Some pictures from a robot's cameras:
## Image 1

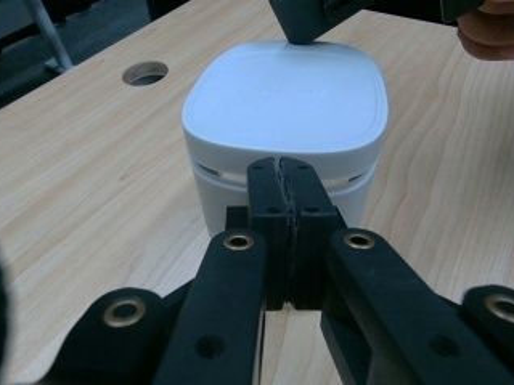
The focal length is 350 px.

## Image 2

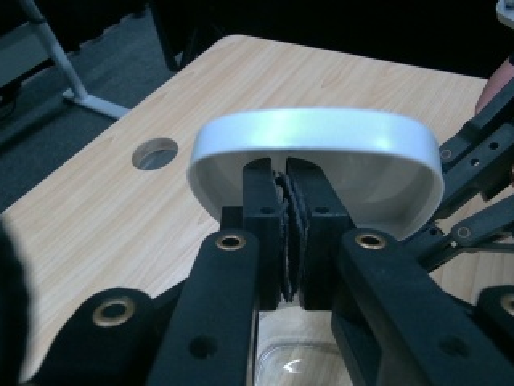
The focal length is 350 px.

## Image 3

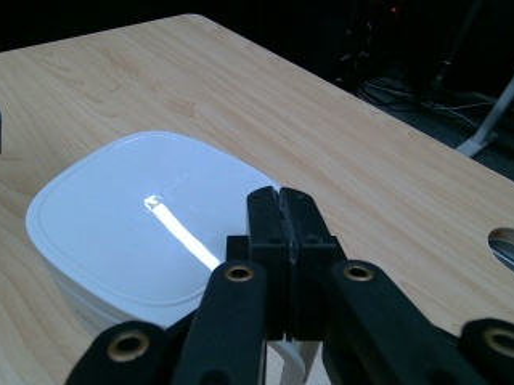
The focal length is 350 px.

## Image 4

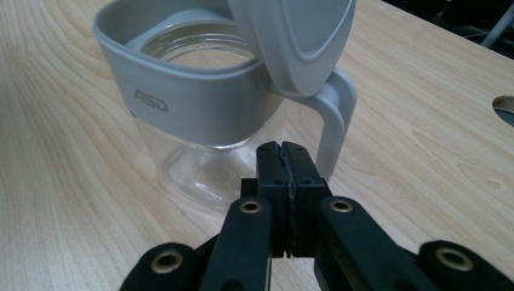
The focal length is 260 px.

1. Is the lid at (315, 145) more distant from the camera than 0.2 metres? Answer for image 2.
no
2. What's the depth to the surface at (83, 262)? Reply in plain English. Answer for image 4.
The z-distance from the camera to the surface at (83, 262) is 0.144 metres.
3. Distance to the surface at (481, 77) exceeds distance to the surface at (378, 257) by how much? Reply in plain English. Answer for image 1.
The depth offset of the surface at (481, 77) relative to the surface at (378, 257) is 0.269 metres.
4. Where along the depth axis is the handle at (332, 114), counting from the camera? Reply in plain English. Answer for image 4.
The handle at (332, 114) has a depth from the camera of 0.121 metres.
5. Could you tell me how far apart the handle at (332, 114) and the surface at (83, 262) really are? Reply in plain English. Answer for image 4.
As the crow flies, the handle at (332, 114) to the surface at (83, 262) is 0.154 metres.
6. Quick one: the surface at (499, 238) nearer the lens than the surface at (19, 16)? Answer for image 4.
yes
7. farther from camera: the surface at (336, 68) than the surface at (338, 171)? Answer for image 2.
yes
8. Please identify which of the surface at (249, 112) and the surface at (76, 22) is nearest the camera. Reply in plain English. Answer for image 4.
Between the surface at (249, 112) and the surface at (76, 22), the one more in the foreground is the surface at (249, 112).
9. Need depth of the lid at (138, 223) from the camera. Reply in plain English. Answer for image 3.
The estimated depth of the lid at (138, 223) from the camera is 0.095 metres.
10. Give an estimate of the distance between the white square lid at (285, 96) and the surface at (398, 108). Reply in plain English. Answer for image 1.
Going straight from the white square lid at (285, 96) to the surface at (398, 108) covers 0.217 metres.
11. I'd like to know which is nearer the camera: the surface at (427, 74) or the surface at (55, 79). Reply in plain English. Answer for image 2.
In the depth comparison of the surface at (427, 74) and the surface at (55, 79), the closer one is the surface at (427, 74).
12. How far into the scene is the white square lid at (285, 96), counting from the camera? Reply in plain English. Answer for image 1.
The white square lid at (285, 96) is at a depth of 0.135 metres.
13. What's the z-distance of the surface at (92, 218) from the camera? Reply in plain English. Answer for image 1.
From the lens, the surface at (92, 218) is about 0.248 metres away.
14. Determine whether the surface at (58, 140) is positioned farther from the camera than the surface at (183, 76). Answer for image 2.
yes
